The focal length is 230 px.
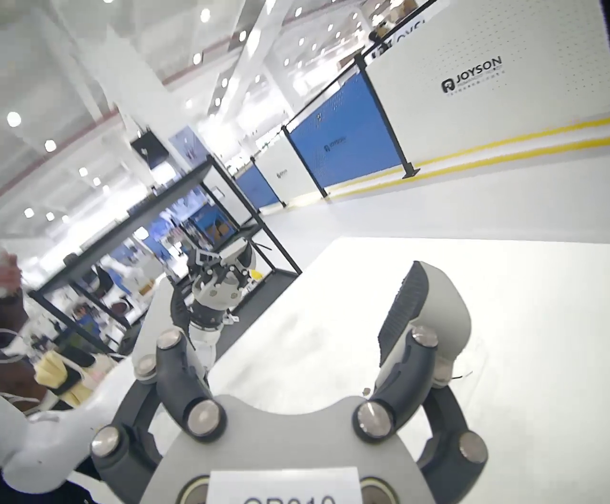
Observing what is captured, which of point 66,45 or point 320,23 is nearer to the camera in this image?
point 66,45

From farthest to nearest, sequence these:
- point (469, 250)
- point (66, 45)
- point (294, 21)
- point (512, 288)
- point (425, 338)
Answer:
point (294, 21)
point (66, 45)
point (469, 250)
point (512, 288)
point (425, 338)

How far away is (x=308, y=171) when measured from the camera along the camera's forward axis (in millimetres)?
3041

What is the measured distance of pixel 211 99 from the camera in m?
4.460

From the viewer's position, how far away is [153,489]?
0.151 ft

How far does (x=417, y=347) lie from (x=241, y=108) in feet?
17.995

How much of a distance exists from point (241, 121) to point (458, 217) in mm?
4635

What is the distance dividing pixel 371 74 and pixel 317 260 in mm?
1782

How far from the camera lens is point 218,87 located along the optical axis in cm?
440.3

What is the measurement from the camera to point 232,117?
4.639m

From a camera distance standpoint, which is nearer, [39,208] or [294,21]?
[39,208]

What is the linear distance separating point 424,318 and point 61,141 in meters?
4.844

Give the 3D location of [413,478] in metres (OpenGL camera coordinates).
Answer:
(0.027, -0.050, -0.047)

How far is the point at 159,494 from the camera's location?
1.80 inches

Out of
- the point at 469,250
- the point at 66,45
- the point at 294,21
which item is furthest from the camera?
the point at 294,21

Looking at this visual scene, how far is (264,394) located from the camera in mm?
440

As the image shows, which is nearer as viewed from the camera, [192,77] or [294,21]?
[192,77]

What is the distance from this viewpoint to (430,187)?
1.795 m

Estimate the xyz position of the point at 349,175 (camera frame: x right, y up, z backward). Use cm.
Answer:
(63.0, 83.8, -262.7)

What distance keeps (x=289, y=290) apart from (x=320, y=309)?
0.163 metres

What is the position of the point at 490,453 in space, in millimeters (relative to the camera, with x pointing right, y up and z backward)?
(199, -204, -209)

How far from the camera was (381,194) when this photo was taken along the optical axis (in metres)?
2.250

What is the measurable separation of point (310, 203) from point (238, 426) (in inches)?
135.12
